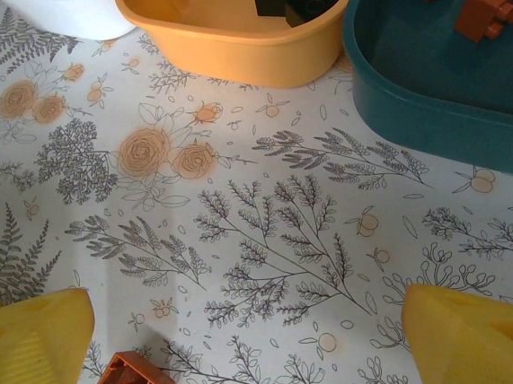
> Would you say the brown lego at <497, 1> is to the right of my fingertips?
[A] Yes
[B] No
A
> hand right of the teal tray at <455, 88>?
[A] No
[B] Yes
A
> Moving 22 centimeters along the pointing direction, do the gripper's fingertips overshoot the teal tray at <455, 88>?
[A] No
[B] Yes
B
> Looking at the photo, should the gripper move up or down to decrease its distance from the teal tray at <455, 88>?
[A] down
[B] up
B
